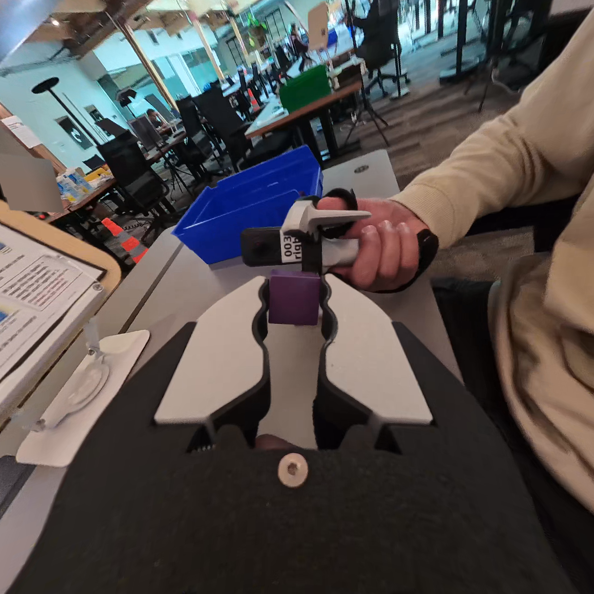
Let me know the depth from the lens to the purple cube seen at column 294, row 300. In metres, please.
0.128
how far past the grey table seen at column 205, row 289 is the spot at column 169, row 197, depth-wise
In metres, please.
3.803
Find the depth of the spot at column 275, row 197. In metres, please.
0.421
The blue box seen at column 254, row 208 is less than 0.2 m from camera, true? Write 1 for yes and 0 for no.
0
